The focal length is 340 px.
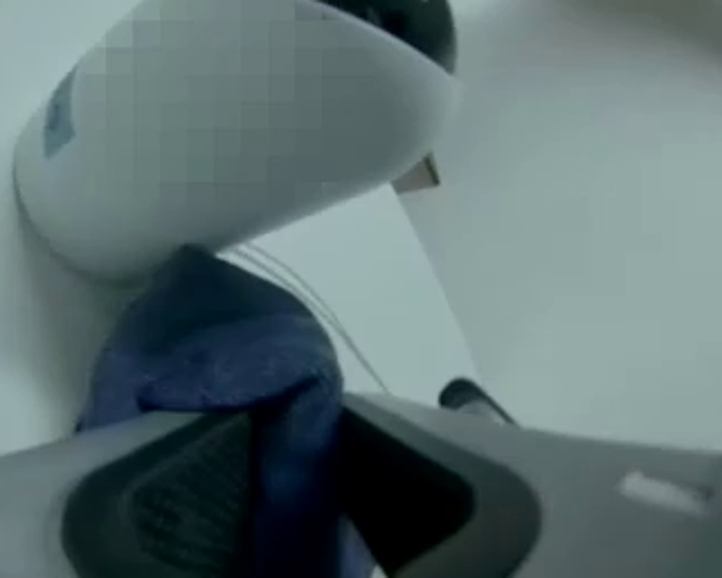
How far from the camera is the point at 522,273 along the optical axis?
110.9 cm

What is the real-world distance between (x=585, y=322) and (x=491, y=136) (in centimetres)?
103.6

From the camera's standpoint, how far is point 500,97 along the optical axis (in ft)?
5.567

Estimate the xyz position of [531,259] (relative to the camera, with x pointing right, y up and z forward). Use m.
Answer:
(0.569, 0.083, 1.119)

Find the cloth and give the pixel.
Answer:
(232, 381)

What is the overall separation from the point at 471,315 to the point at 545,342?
0.784 ft

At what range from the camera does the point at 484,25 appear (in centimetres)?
235.0

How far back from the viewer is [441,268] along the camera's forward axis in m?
1.259

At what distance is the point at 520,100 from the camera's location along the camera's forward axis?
1.615 m

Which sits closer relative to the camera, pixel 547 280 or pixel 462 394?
pixel 462 394

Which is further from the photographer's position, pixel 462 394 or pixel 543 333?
pixel 543 333

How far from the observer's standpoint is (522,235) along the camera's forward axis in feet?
3.889

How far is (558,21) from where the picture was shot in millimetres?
1886

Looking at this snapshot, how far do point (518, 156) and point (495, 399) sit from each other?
1.040 meters

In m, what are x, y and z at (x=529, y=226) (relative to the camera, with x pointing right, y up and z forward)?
(0.610, 0.208, 1.195)

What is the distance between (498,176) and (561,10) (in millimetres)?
1943

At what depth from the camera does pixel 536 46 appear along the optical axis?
6.036 ft
